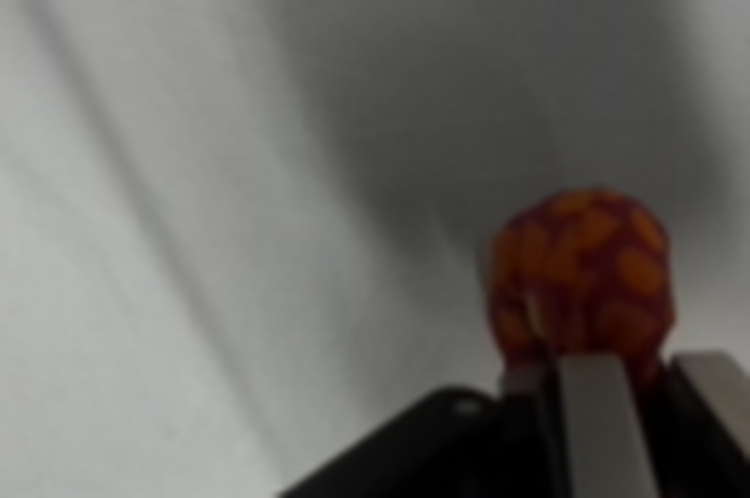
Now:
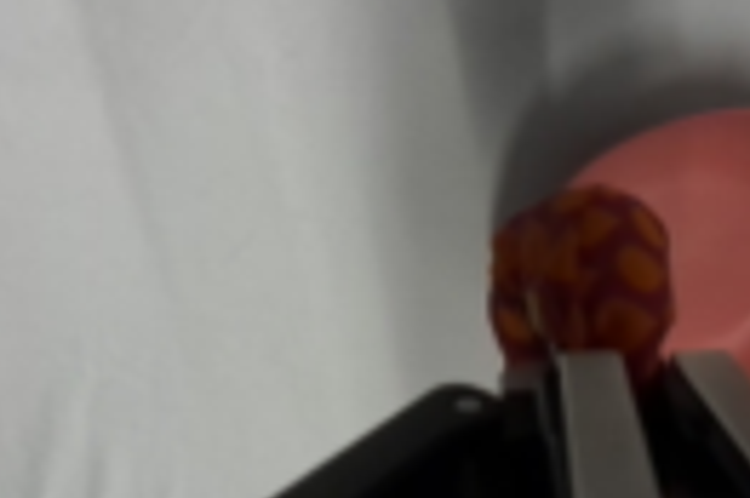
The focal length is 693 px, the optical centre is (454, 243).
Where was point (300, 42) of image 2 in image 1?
hidden
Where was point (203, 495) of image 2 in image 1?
out of view
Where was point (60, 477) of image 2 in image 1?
out of view
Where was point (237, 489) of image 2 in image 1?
out of view
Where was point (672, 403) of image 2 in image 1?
on the gripper
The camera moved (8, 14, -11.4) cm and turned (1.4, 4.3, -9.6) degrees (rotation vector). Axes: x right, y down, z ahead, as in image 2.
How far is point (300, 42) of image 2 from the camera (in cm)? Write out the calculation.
In image 1: hidden, so can't triangulate
Estimated depth ~ 30.9 cm
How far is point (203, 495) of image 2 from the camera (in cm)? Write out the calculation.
In image 1: out of view, so can't triangulate
Estimated depth ~ 39.3 cm
